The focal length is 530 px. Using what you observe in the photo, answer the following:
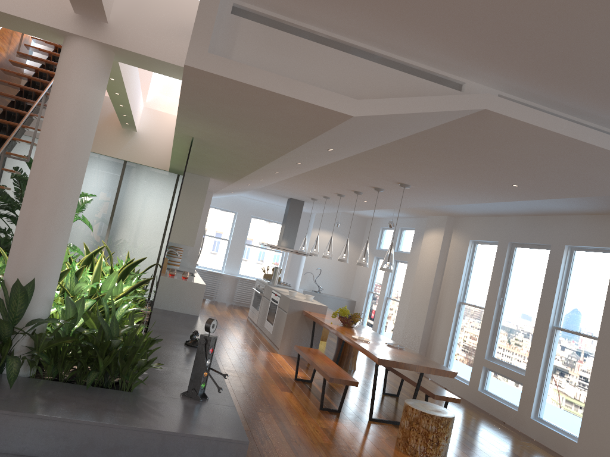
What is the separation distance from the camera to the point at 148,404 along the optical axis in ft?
11.0

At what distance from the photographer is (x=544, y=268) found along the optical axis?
267 inches

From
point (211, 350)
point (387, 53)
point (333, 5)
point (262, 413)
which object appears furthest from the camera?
point (262, 413)

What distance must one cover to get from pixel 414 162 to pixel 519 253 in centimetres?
347

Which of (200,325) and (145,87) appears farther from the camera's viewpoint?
(145,87)

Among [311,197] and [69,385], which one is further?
[311,197]

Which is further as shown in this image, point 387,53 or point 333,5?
point 387,53

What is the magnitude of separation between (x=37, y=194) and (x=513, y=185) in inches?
149

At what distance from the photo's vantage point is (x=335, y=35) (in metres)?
2.83

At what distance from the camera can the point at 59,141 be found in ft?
11.2

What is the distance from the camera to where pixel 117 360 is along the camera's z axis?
348 cm

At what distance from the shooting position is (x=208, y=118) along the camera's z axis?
356cm

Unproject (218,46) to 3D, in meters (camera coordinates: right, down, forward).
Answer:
(-0.44, -0.92, 2.67)

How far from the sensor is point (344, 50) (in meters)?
2.89

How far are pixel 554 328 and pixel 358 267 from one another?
6554mm

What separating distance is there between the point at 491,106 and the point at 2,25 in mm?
3213

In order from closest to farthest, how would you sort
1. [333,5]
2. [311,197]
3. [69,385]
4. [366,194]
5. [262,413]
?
[333,5]
[69,385]
[262,413]
[366,194]
[311,197]

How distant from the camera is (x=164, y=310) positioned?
278 inches

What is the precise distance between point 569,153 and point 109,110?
6.18 m

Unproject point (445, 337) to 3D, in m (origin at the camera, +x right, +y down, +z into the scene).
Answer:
(2.25, 1.74, 8.43)

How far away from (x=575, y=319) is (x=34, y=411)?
5.68 meters

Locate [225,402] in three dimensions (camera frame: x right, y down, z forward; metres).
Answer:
(-0.56, 1.23, 3.74)

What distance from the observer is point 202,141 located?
4525 mm
